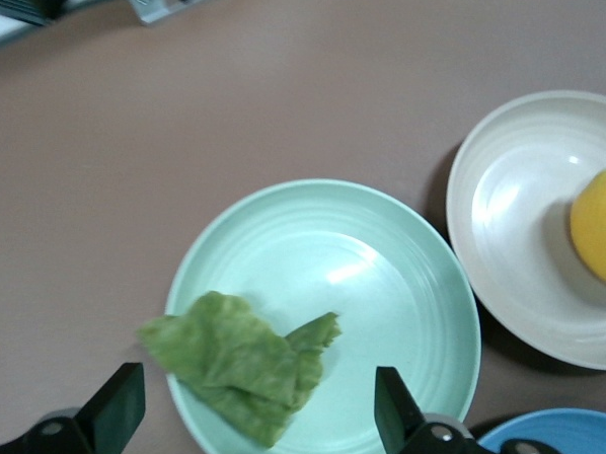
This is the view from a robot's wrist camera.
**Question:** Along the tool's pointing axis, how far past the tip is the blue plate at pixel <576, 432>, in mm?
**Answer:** 81 millimetres

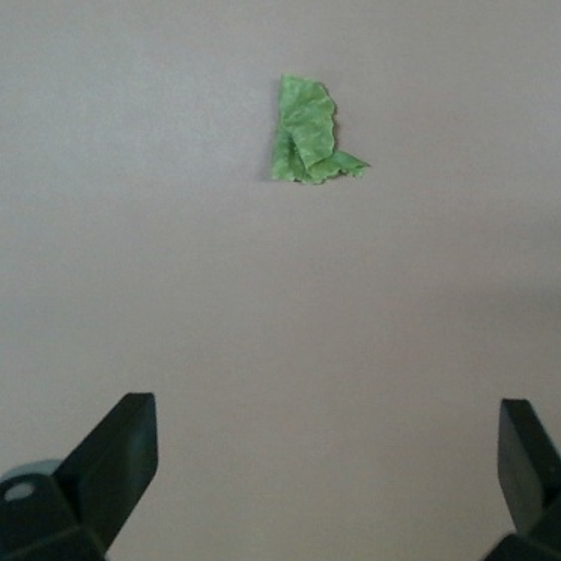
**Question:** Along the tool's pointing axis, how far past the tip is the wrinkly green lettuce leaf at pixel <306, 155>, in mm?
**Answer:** 432 millimetres

